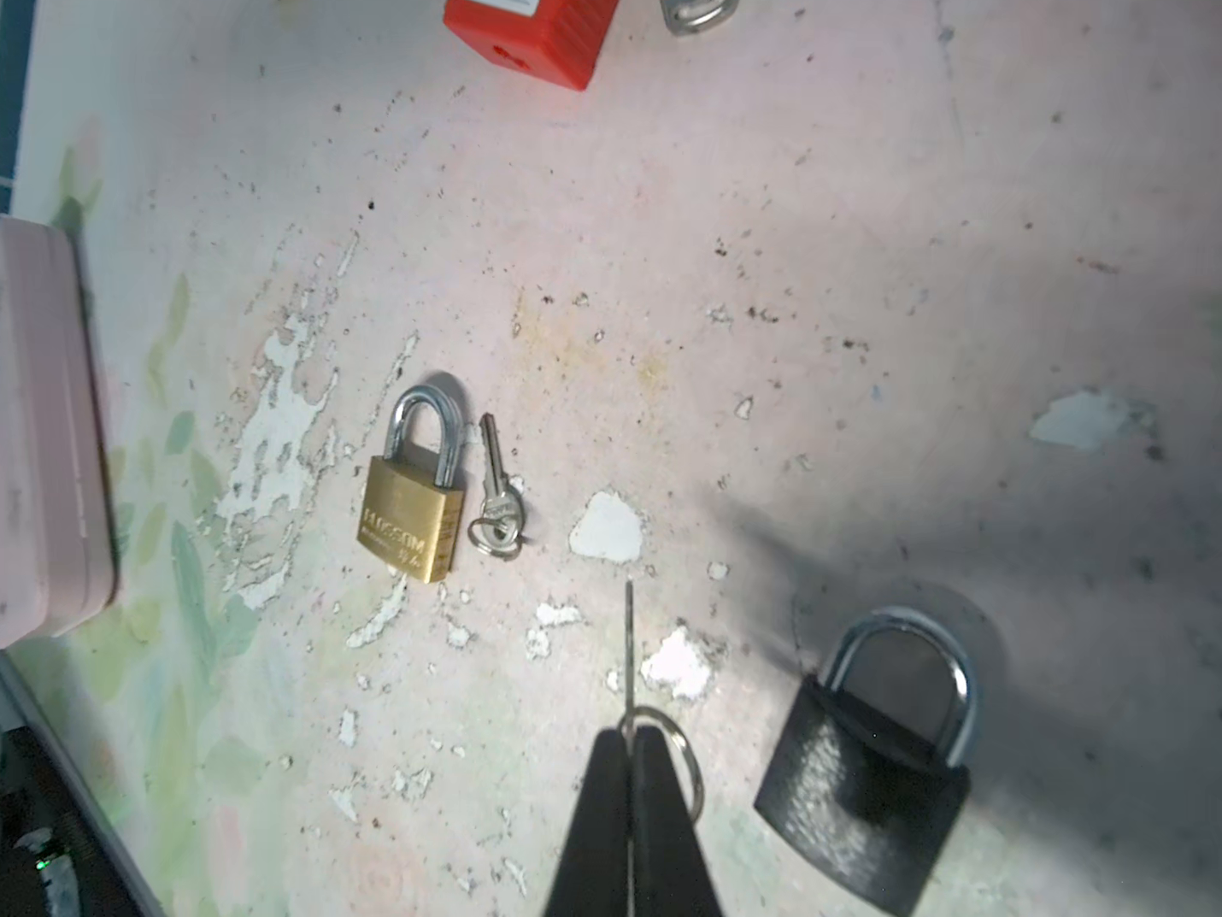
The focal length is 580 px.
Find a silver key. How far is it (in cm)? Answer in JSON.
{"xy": [498, 526], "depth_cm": 16.4}
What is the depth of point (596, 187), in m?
0.15
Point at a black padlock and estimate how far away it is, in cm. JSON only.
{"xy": [862, 790], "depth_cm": 10.9}
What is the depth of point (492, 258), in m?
0.17
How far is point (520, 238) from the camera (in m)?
0.17
